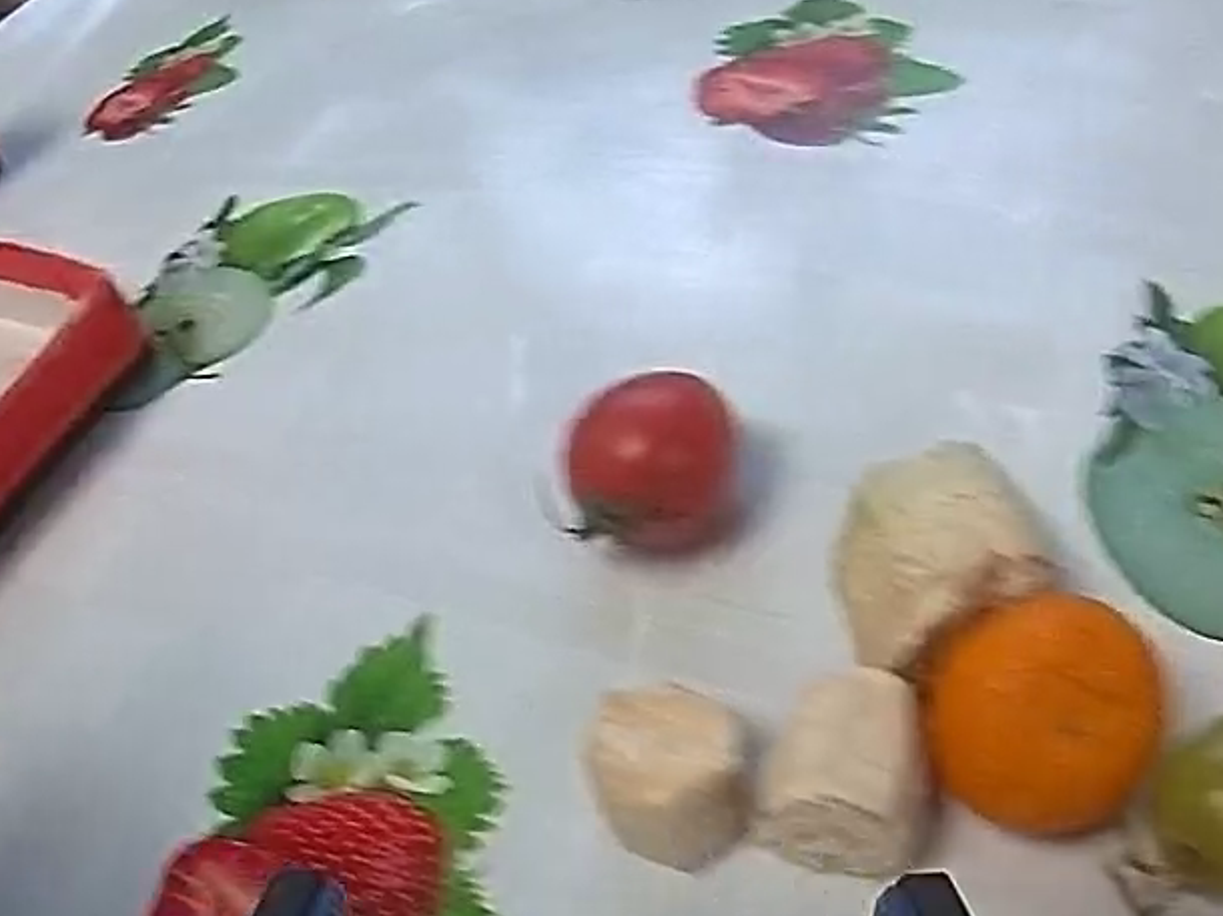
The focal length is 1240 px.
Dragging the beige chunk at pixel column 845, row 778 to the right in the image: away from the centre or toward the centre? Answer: away from the centre
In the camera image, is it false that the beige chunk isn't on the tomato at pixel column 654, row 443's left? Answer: no
